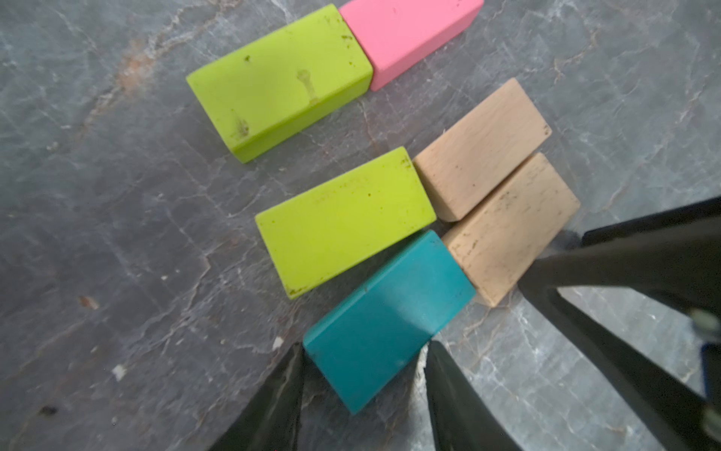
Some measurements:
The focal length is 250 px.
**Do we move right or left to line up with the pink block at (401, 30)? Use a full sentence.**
To reach the pink block at (401, 30), the hand has to go right.

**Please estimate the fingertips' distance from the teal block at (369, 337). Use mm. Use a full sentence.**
The separation between the fingertips and the teal block at (369, 337) measures 16 millimeters.

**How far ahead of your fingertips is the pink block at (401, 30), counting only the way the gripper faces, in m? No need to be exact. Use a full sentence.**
Depth-wise, along the approach, the pink block at (401, 30) lies in front of the fingers by 0.06 meters.

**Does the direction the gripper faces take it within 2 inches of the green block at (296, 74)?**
no

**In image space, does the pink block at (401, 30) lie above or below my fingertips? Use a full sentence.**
In the photo, the pink block at (401, 30) is above the fingertips.

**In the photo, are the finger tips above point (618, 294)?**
No.

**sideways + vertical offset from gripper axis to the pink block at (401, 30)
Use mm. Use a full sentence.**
The sideways and vertical offset from the gripper's axis to the pink block at (401, 30) is 15 millimeters right and 105 millimeters up.

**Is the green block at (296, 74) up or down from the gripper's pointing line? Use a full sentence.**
In the gripper's frame, pointing straight at the green block at (296, 74) requires the gripper to move up.

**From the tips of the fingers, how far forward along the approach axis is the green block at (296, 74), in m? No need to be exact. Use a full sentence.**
In the gripper's forward direction, the gap from the tips to the green block at (296, 74) measures 0.04 meters.

